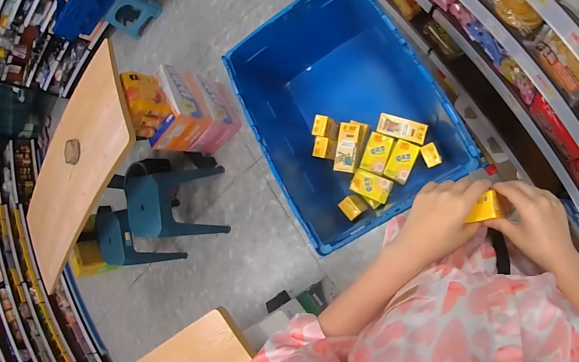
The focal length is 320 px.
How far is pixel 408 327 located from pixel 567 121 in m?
0.60

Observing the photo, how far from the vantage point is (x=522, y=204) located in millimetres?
301

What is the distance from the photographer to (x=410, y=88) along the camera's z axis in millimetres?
802

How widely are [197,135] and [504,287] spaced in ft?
5.30

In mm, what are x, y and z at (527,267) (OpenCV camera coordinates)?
(320, 126, 346)

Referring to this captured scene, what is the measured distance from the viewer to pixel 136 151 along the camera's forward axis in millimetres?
2426

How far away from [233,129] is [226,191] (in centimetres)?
34.9

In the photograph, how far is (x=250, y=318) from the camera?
1783 mm

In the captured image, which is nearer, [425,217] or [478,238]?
[425,217]

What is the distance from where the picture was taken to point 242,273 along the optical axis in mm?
1854

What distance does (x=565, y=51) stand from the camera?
0.42 metres

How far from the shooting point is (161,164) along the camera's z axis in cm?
195.6

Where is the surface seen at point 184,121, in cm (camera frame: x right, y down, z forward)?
(-50.5, -27.0, 146.1)

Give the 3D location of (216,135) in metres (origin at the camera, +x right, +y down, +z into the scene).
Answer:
(-0.416, -0.248, 1.776)

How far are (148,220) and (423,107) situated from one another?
135.8 centimetres

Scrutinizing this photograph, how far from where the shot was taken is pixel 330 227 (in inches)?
31.99

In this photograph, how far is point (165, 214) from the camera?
149.0cm

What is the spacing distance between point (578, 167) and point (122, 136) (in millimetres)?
1525

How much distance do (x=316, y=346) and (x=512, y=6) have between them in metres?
0.72
